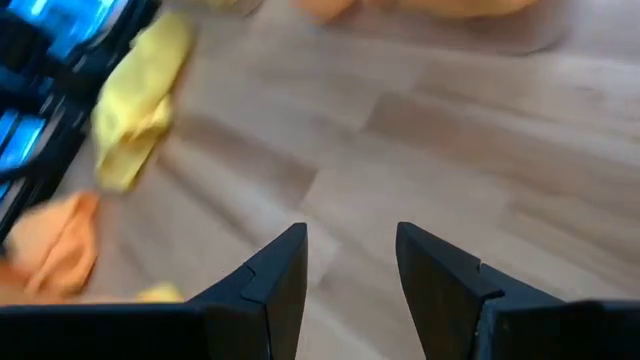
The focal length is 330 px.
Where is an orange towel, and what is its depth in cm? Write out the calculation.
Location: (52, 236)
Opposite edges: (51, 294), (52, 202)
Apparent size = sqrt((52 - 51)^2 + (294 - 202)^2) = 92 px
True size: about 12.1 cm
Distance = focal length * true size / apparent size = 330 * 12.1 / 92 = 43.4 cm
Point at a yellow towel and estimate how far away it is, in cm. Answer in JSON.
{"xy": [132, 111], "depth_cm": 41.0}
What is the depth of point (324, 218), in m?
0.259
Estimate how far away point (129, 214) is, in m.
0.399
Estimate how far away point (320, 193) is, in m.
0.268
